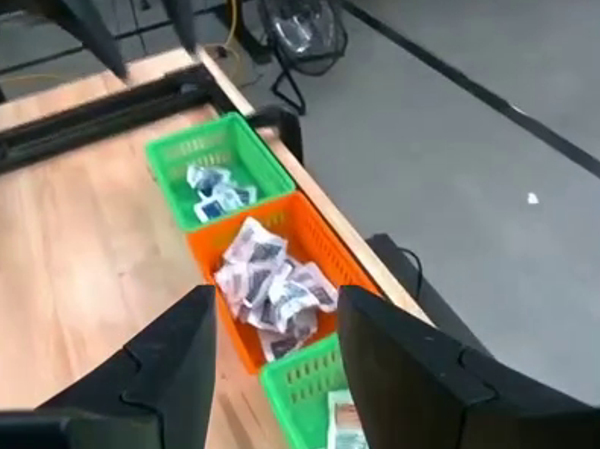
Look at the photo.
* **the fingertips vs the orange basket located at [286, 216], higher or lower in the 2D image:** lower
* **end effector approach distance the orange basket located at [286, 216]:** 0.337 m
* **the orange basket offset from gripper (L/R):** right by 0.035 m
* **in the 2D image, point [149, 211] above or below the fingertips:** above
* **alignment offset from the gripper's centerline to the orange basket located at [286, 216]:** right by 0.035 m, down by 0.105 m
